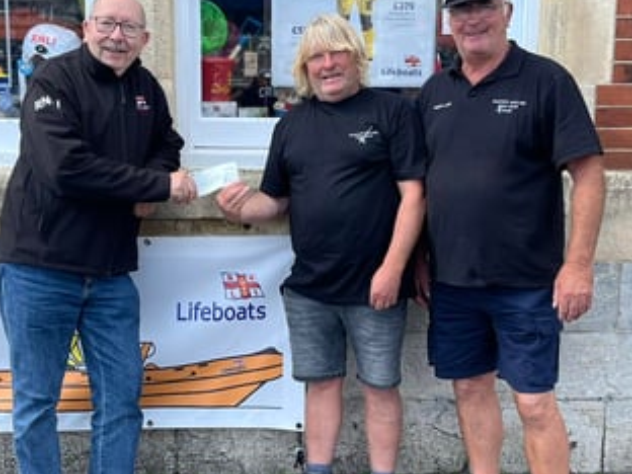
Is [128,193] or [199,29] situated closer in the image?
[128,193]

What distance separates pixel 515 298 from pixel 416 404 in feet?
2.94

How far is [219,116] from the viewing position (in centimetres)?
424

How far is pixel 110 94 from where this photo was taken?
3.56 metres

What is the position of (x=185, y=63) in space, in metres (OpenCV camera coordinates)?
(-0.51, -0.68, 4.14)

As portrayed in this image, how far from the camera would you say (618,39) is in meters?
3.95

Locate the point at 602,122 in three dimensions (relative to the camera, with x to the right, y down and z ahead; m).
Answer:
(1.09, -0.44, 3.99)

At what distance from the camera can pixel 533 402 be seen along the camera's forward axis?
3477 mm

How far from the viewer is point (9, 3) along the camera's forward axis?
4.18m

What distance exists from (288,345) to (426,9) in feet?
4.77

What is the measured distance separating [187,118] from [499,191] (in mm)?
1396

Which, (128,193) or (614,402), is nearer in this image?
(128,193)

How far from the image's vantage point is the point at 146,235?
402cm

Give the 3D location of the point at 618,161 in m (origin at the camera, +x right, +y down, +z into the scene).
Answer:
(1.16, -0.29, 4.03)

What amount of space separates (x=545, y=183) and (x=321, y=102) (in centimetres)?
82

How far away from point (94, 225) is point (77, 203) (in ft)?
0.30

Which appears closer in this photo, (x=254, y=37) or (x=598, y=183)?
(x=598, y=183)

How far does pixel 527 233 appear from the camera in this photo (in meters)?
3.39

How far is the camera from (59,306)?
357cm

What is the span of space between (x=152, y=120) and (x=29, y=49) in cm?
83

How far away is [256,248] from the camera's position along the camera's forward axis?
4025 millimetres
